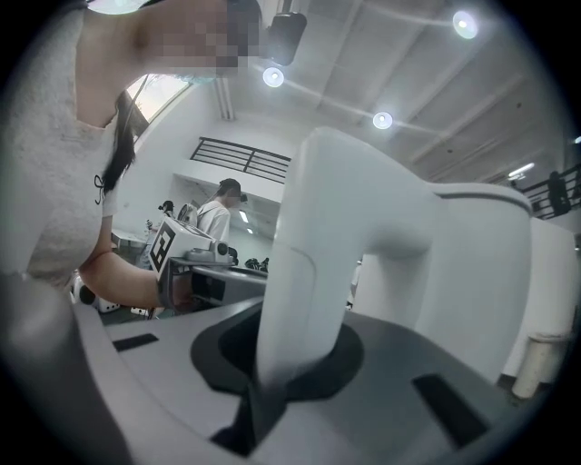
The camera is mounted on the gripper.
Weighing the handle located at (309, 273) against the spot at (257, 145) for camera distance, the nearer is the handle located at (309, 273).
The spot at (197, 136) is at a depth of 8.6 ft.
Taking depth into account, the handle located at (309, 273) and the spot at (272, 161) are 11.1 ft apart.
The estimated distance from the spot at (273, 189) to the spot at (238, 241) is 10.6 ft.
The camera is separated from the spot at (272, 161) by 9.8 ft.
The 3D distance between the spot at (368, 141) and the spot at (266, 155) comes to 9.9 ft.
